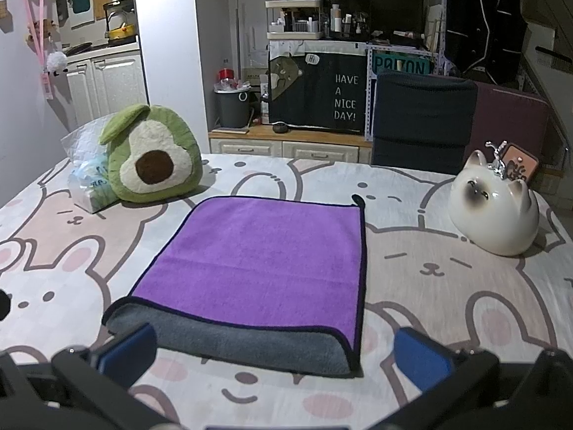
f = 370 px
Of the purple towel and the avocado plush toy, the avocado plush toy is taller.
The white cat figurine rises 10.5 centimeters from the tabletop.
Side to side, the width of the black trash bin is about 22.0 centimeters.
